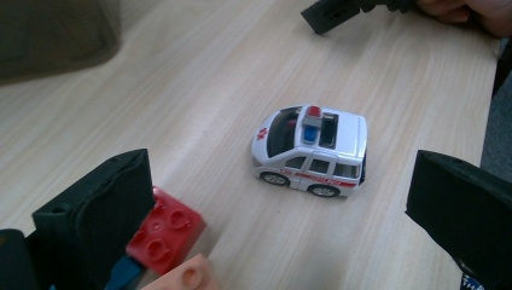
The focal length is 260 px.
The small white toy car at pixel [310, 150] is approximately 6.0 cm in width.
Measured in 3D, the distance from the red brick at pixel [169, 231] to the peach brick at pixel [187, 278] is 2.3 cm.
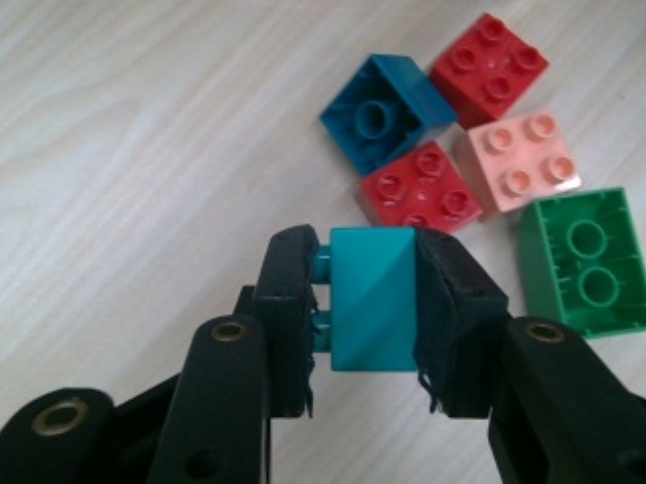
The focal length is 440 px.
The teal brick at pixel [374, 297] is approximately 1.9 cm in width.
